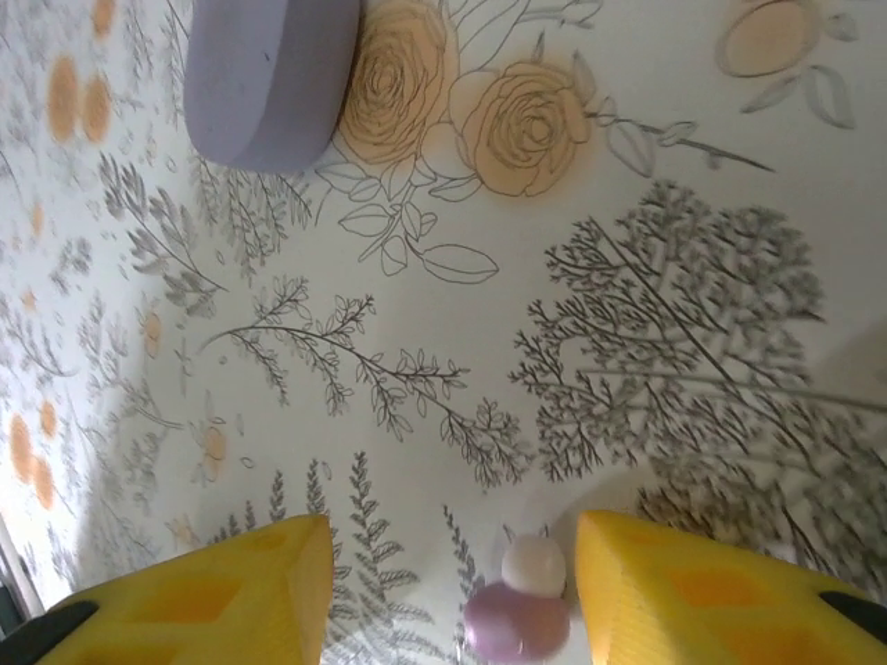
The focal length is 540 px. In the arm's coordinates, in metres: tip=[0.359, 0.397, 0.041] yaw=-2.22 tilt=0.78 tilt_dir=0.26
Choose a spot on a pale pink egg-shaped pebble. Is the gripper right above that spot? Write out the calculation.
Pale pink egg-shaped pebble: at (513, 626)
Going straight down, the gripper lands at: (523, 503)
Error right in the picture ≈ 0.005 m
Error up in the picture ≈ -0.019 m
Picture right, in the arm's axes = (cos(yaw), sin(yaw)) = (cos(-2.22), sin(-2.22)) = (-0.605, -0.797)
Picture up, in the arm's axes = (-sin(yaw), cos(yaw)) = (0.797, -0.605)
Move = error right × picture right + error up × picture up = 0.005 × (-0.605, -0.797) + (-0.019) × (0.797, -0.605) = (-0.018, 0.008) m
Target = tip + move = (0.359, 0.397) + (-0.018, 0.008) = (0.341, 0.405) m
Distance to move = √((-0.018)² + 0.008²) = 0.01970 m
Lined up (within 0.02 m)? 0.01970 < 0.02, so yes
